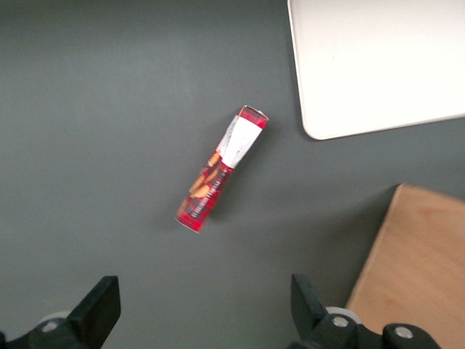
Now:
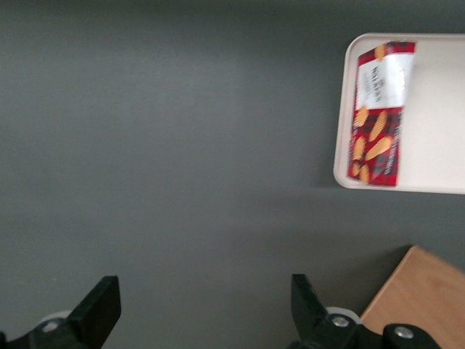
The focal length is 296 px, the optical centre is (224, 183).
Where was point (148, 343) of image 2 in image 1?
[158, 345]
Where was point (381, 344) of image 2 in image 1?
on the gripper
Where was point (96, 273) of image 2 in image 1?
[89, 285]
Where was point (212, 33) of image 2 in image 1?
[148, 13]
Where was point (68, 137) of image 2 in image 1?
[28, 152]
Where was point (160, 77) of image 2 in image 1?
[107, 69]
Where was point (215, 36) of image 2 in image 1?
[152, 16]
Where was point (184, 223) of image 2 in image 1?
[165, 213]
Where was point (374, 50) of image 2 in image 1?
out of view
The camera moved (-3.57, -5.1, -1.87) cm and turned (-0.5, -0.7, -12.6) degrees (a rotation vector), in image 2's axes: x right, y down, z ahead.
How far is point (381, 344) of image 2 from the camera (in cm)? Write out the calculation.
Match in image 1: it moves with the camera, so can't triangulate
Estimated depth ≈ 9.7 cm
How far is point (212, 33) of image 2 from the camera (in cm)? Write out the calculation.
Match in image 1: (148, 13)
Lens distortion: small
Without the rotation = (148, 13) rotated by (0.5, 0.7, 12.6) degrees = (191, -2)
Parallax in y = -2 − 33 = -35 px
Pixels from centre = -2 − 183 = -185 px
Depth = (focal length × move down − pixels from centre × move ahead) / parallax = (296 × (-5.1) − (-185) × (-1.87)) / (-35) = (-1509.6 − 345.95) / (-35) = -1855.55 / (-35) = 53.0 cm
